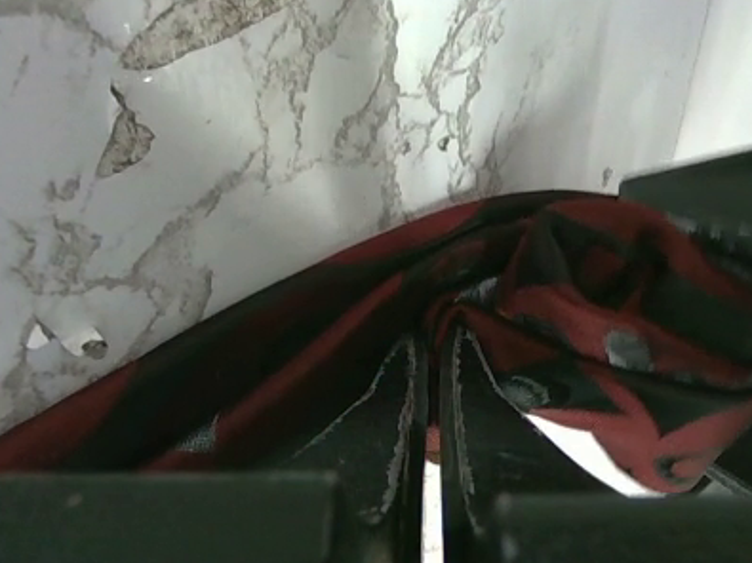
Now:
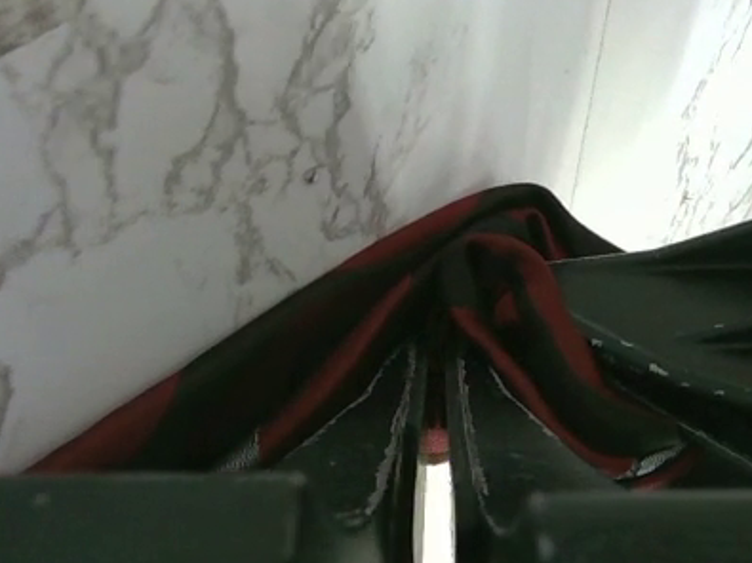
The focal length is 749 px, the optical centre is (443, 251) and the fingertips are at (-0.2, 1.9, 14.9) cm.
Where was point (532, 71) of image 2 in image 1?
[633, 70]
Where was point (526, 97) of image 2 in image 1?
[627, 94]
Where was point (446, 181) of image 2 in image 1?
[552, 162]
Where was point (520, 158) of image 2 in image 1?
[618, 148]
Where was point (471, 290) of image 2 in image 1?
[563, 266]
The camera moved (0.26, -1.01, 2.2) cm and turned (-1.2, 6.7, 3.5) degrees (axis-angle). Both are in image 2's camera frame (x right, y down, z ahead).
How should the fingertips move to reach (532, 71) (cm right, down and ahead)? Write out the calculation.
Same point in image 1: (633, 70)
Lens distortion: small
Corrected for the turn = (633, 70) rotated by (1.2, -6.7, -3.5) degrees = (531, 49)
Shift in y = 49 - 71 = -22 px
Pixels from centre = 49 - 251 = -202 px
Depth = (focal length · move down - pixels from centre · move ahead) / shift = (749 · (-1.01) - (-202) · 2.2) / (-22) = (-756.49 - (-444.4)) / (-22) = -312.09 / (-22) = 14.2 cm
Right of the camera = (x - centre x) · depth / focal length = (532 - 443) · 14.2 / 749 = 1.7 cm
Down from the camera = (y - centre y) · depth / focal length = (71 - 251) · 14.2 / 749 = -3.4 cm
From the fingertips = (right, down, depth) - fingertips = (1.7, -3.4, 14.2) - (-0.2, 1.9, 14.9) = (1.9, -5.3, -0.7) cm
Between the fingers? no
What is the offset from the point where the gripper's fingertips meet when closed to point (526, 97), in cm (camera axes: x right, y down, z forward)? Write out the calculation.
Same point in image 1: (627, 94)
Lens distortion: small
Corrected for the turn = (627, 94) rotated by (1.2, -6.7, -3.5) degrees = (527, 73)
Shift in y = 73 - 97 = -24 px
Pixels from centre = 73 - 251 = -178 px
Depth = (focal length · move down - pixels from centre · move ahead) / shift = (749 · (-1.01) - (-178) · 2.2) / (-24) = (-756.49 - (-391.6)) / (-24) = -364.89 / (-24) = 15.2 cm
Right of the camera = (x - centre x) · depth / focal length = (526 - 443) · 15.2 / 749 = 1.7 cm
Down from the camera = (y - centre y) · depth / focal length = (97 - 251) · 15.2 / 749 = -3.1 cm
From the fingertips = (right, down, depth) - fingertips = (1.7, -3.1, 15.2) - (-0.2, 1.9, 14.9) = (1.9, -5.0, 0.3) cm
Between the fingers? no
